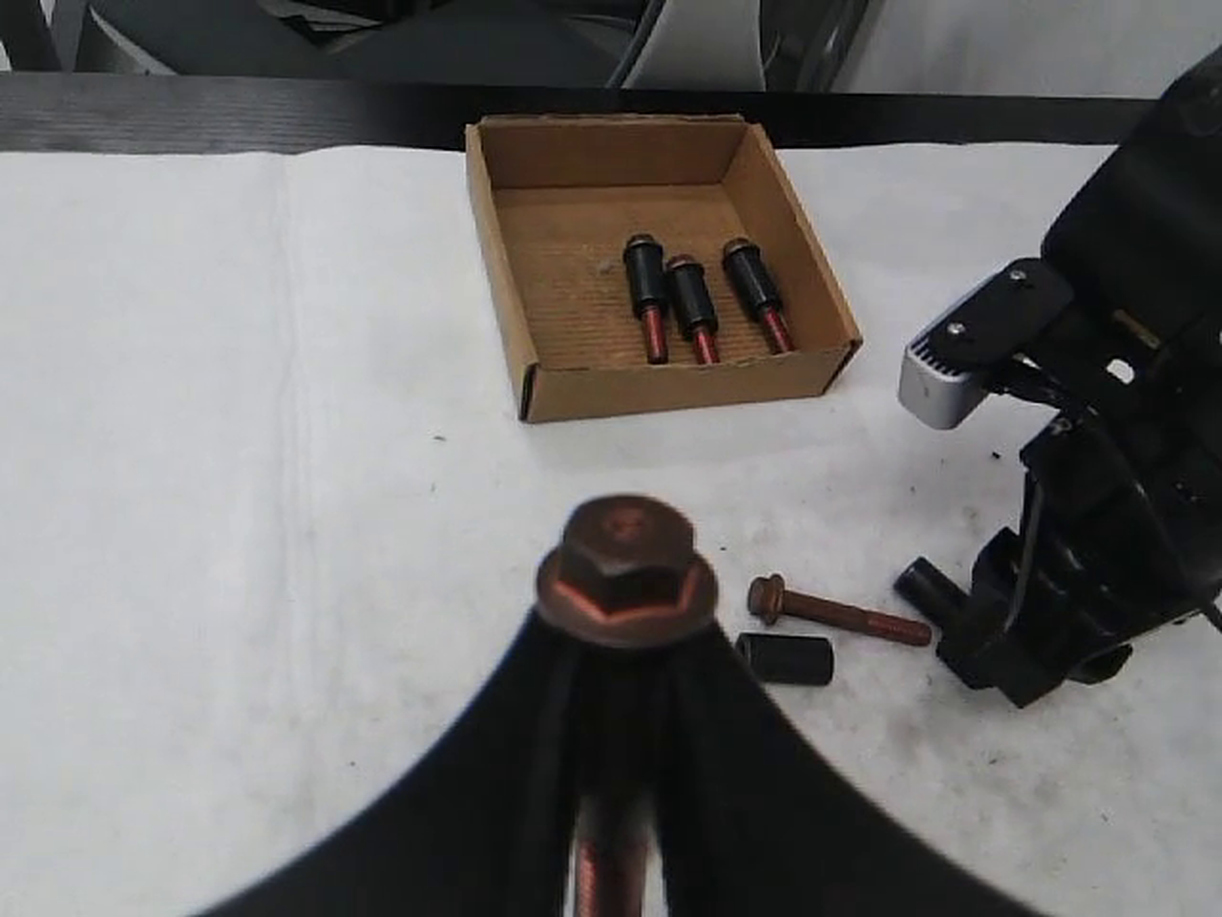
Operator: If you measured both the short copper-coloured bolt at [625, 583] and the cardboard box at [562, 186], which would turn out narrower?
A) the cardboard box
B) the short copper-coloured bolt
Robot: B) the short copper-coloured bolt
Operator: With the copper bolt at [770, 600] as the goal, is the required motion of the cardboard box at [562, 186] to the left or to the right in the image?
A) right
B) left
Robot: A) right
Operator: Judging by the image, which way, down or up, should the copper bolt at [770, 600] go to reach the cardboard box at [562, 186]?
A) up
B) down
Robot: A) up
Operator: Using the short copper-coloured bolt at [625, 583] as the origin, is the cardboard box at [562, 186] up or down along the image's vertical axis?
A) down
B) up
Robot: B) up
